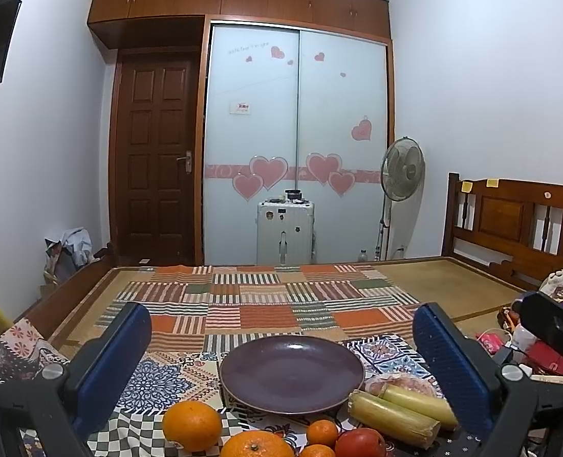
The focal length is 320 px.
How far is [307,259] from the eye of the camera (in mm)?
2057

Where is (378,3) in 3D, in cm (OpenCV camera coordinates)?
(86.9, -200.0, 218.1)

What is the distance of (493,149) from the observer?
1.378m

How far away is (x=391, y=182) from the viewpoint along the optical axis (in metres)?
1.930

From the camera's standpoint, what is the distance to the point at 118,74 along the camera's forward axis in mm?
2470

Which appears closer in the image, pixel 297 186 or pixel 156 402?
pixel 156 402

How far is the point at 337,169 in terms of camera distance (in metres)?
2.397

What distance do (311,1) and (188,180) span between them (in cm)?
192.0

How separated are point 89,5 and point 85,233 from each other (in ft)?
6.125

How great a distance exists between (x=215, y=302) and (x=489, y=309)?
105.6cm

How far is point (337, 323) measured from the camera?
977mm

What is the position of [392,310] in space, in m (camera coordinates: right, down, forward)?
(0.401, 0.301, 1.069)

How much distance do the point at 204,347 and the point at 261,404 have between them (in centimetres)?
52.3

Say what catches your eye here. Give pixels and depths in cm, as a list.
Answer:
- suitcase [284,232]: 201.7 cm
- empty purple plate [291,371]: 41.9 cm
- red persimmon [361,449]: 23.0 cm
- wooden bed [282,294]: 122.0 cm

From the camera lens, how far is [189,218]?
110.45 inches

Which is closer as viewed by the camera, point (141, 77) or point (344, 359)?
point (344, 359)

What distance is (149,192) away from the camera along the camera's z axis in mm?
2718

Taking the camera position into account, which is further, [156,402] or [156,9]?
[156,9]
